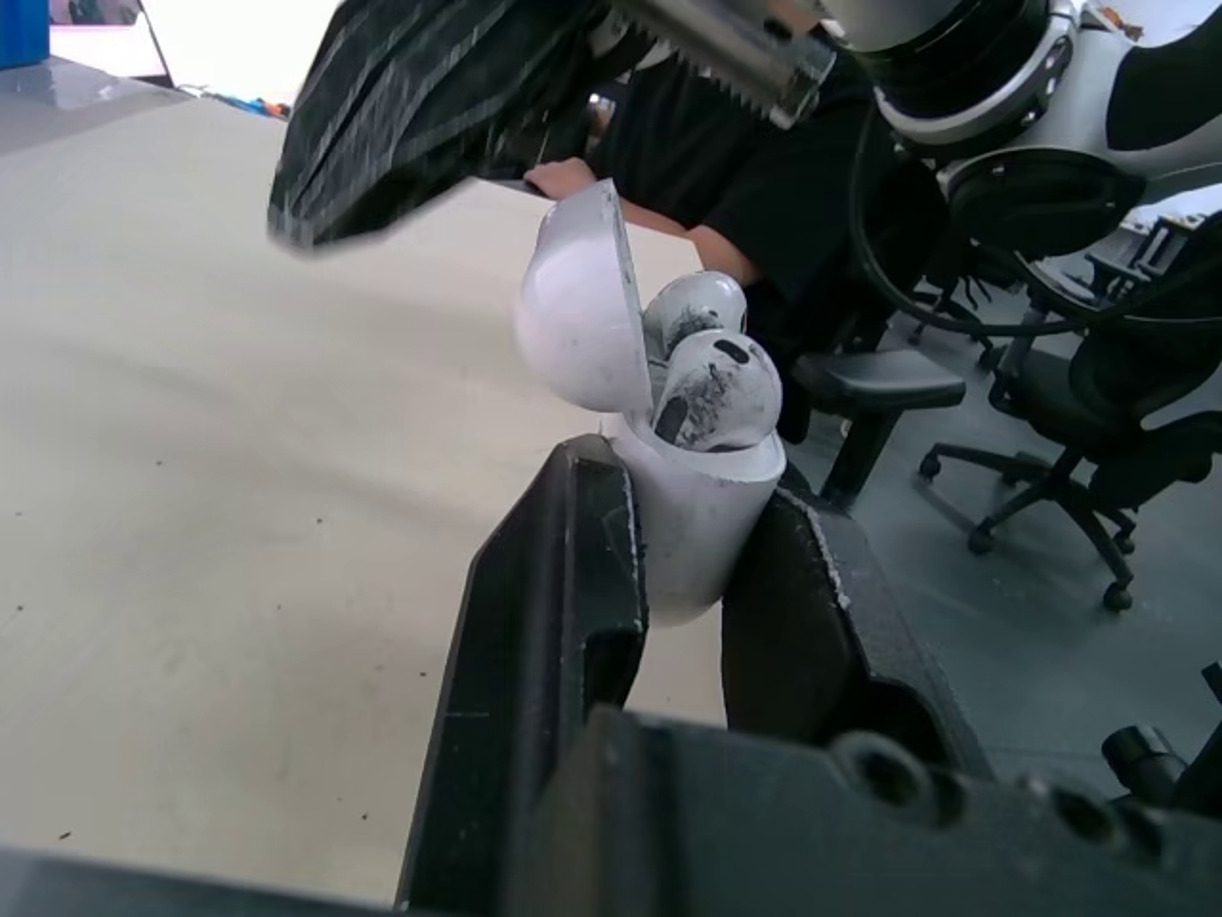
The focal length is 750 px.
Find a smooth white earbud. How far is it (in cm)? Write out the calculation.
Pixel: (718, 405)
Edges: (666, 377), (780, 411)
Apparent size = sqrt((780 - 666)^2 + (411 - 377)^2) = 119 px
Physical size: about 1.2 cm
Depth = focal length * physical size / apparent size = 750 * 1.2 / 119 = 7.6 cm
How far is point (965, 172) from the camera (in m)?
0.26
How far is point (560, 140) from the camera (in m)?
0.15
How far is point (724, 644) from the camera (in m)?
0.09
